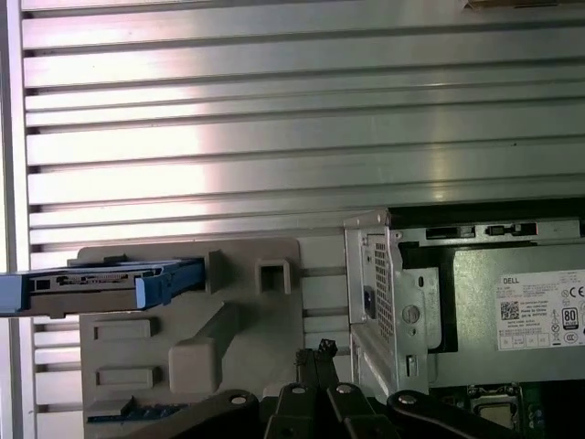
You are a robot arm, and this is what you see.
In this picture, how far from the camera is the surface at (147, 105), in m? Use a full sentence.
The range from the camera to the surface at (147, 105) is 0.364 metres.

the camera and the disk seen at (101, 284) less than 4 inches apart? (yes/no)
no

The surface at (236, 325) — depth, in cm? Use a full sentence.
In this image, the depth of the surface at (236, 325) is roughly 34.1 centimetres.

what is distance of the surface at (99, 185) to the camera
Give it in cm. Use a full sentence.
The surface at (99, 185) is at a depth of 36.2 centimetres.

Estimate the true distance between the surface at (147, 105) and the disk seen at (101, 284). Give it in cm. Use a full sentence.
The real-world distance between the surface at (147, 105) and the disk seen at (101, 284) is approximately 22.5 centimetres.

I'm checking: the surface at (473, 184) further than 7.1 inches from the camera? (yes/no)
yes

